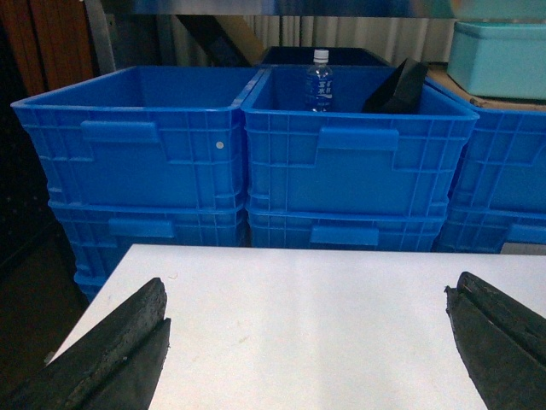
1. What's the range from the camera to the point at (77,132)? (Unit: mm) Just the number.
474
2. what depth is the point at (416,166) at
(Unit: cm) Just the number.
48.1
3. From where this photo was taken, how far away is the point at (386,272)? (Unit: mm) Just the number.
492
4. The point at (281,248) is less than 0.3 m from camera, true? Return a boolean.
false
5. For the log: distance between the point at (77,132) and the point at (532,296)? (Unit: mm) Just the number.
655
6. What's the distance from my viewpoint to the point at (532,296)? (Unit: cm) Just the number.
45.5
